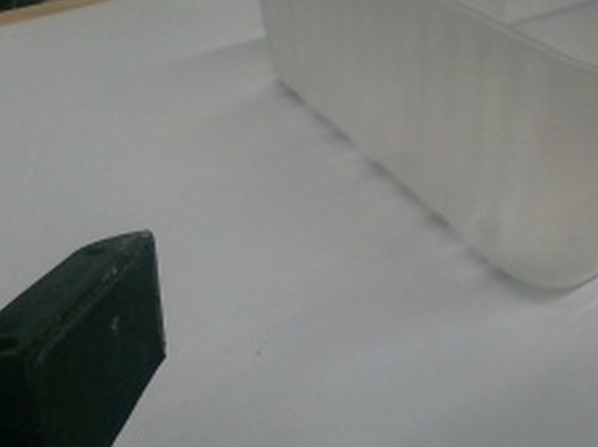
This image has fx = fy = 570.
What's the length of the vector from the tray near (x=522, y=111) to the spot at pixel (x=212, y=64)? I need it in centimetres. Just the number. 23.1
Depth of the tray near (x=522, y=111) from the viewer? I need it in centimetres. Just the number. 16.6
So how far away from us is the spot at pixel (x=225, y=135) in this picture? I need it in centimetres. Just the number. 29.4
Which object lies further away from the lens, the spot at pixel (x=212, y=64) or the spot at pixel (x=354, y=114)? spot at pixel (x=212, y=64)
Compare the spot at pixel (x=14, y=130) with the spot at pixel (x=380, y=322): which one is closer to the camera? spot at pixel (x=380, y=322)
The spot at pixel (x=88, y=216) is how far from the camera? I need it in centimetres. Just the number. 25.2
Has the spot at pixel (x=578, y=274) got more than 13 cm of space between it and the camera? Yes.
